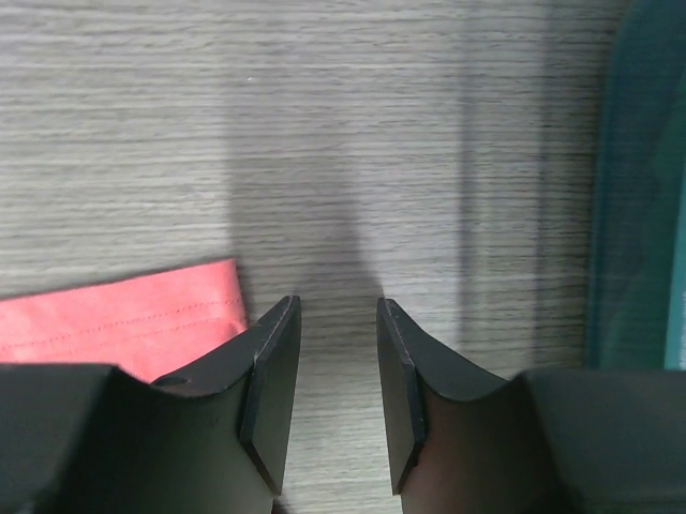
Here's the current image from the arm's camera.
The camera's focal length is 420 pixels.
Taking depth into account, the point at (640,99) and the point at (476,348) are 4 inches apart.
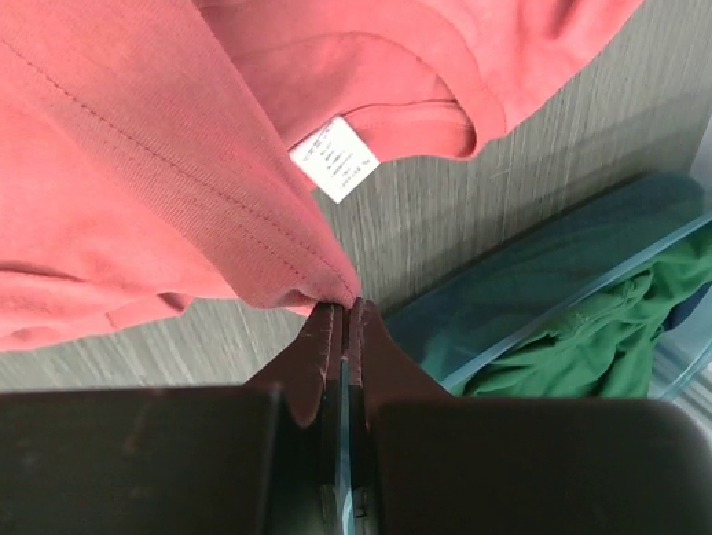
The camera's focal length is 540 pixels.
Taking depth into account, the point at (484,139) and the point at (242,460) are 9 inches apart.
